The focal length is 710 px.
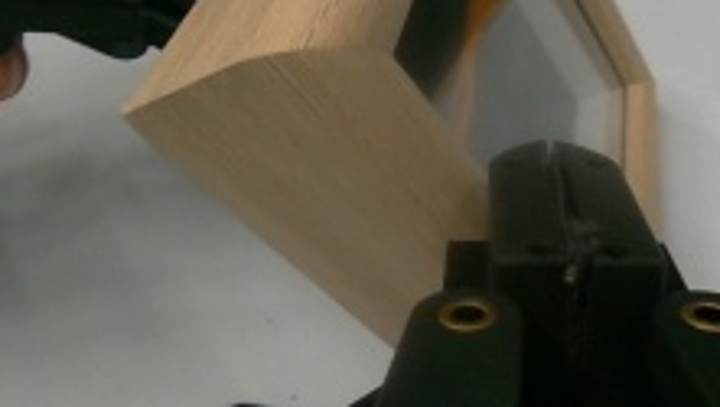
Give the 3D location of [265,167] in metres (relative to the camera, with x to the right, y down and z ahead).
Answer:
(-0.012, -0.005, 0.095)

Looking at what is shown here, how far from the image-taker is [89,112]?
29.1cm

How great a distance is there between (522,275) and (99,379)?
16.3 cm

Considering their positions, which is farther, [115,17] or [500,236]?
[115,17]

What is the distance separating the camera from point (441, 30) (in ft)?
0.40

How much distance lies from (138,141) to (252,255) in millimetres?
78

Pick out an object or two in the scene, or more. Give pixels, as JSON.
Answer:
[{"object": "glass", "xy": [522, 60]}]

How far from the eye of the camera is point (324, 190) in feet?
0.30

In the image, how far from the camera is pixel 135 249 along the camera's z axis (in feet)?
0.78

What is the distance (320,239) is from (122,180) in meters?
0.18

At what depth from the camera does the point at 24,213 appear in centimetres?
26.1

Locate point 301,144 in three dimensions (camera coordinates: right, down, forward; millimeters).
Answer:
(-7, -8, 95)

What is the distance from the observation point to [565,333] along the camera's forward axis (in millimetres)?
76

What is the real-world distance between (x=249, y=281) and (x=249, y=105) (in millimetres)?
132

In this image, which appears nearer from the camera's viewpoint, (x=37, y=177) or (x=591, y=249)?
(x=591, y=249)

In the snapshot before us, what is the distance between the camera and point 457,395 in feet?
0.20

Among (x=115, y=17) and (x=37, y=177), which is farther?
(x=37, y=177)

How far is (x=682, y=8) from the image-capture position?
0.25 m
